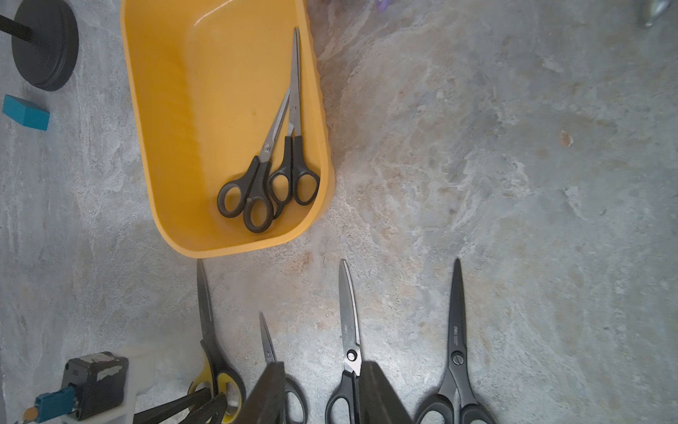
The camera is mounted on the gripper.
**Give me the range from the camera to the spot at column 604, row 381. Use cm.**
around 20 cm

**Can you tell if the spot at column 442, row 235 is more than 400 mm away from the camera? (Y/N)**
N

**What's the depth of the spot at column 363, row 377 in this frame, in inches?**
around 4 in

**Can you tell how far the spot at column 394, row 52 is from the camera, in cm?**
around 23 cm

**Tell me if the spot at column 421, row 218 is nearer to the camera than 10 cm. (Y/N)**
N

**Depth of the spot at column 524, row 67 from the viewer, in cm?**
around 21 cm

